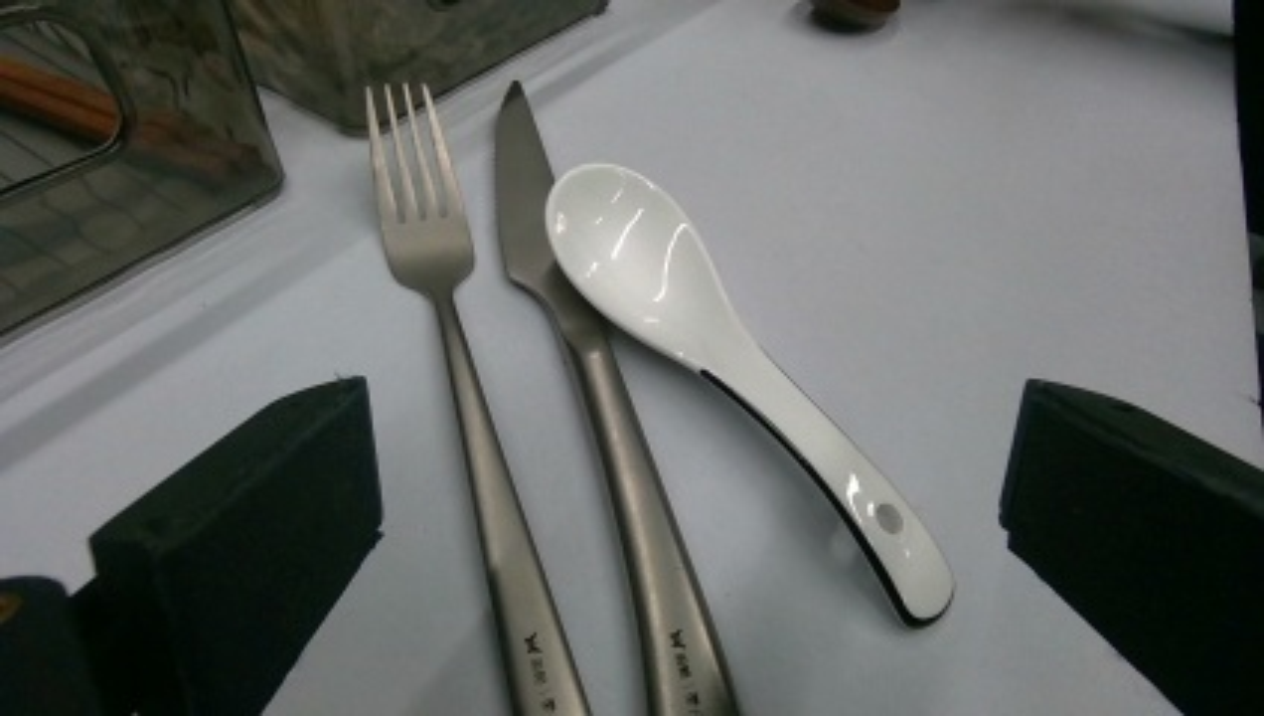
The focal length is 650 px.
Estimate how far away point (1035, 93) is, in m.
0.292
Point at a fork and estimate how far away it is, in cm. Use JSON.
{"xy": [427, 243], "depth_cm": 18.0}
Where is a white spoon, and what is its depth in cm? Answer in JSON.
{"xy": [624, 240], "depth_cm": 17.0}
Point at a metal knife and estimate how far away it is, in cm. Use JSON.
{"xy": [681, 657], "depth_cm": 11.7}
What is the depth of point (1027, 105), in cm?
28.4
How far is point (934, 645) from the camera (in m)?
0.129
